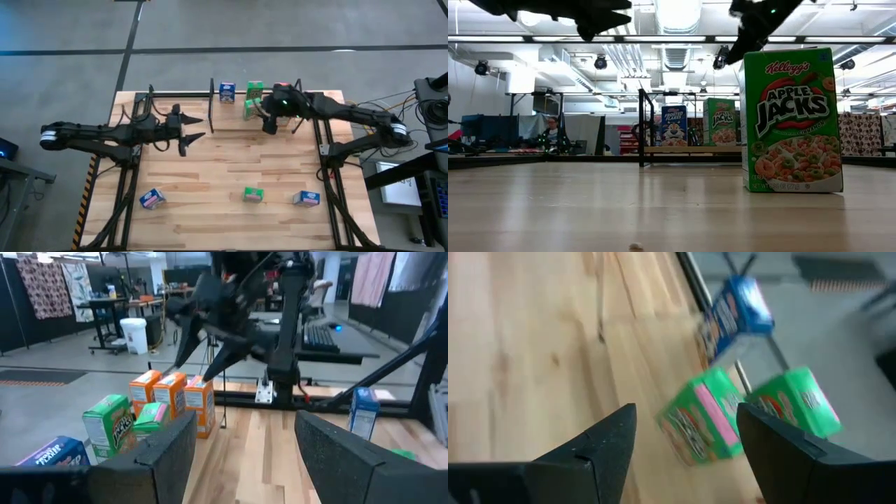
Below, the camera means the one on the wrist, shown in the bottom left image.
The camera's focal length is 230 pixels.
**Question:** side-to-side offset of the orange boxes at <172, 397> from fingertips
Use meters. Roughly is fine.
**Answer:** 0.13 m to the left.

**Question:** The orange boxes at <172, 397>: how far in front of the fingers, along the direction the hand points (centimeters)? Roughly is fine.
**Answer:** 34 cm.

